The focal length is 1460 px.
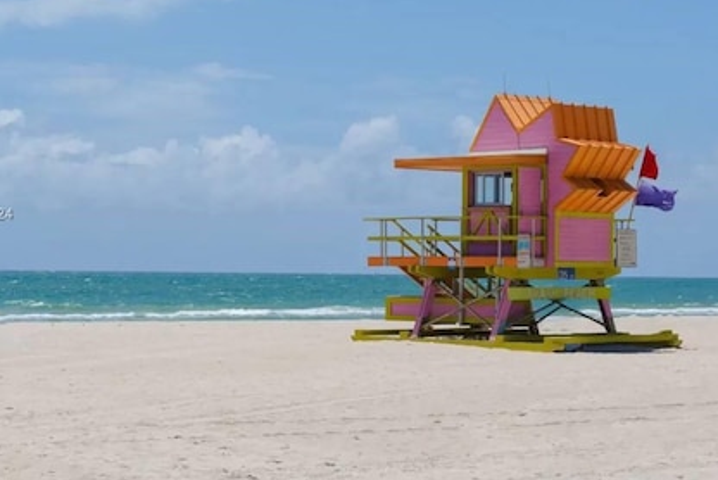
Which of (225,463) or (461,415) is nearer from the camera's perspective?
(225,463)

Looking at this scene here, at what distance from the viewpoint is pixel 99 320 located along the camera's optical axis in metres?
48.4

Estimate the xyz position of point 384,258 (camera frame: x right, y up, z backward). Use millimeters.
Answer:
(459, -332, -26718)

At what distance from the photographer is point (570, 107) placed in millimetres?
25422

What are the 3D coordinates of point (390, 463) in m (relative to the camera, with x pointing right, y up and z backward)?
(0.26, -1.81, -11.84)

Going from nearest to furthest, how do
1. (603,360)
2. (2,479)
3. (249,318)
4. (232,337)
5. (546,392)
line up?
(2,479), (546,392), (603,360), (232,337), (249,318)

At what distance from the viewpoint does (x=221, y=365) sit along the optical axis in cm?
2069

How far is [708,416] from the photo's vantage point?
1502 cm

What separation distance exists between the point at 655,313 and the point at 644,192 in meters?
33.2

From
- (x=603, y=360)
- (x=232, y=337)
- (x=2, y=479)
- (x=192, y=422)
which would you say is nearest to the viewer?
(x=2, y=479)

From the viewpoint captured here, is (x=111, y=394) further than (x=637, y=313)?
No

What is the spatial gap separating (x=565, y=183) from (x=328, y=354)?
5.26m

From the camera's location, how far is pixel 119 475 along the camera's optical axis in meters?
11.0

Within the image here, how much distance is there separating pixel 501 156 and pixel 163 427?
41.4 ft

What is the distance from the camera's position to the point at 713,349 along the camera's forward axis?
26.0 m

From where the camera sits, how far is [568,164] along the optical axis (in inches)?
973

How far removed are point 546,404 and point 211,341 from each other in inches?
497

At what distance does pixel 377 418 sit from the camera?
14.5m

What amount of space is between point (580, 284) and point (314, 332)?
7.74m

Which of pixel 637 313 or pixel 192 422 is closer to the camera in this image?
pixel 192 422

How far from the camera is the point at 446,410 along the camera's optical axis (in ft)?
49.9

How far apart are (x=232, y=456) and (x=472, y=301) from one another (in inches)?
596

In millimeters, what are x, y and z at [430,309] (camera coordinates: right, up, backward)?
(1326, -1294, -27009)
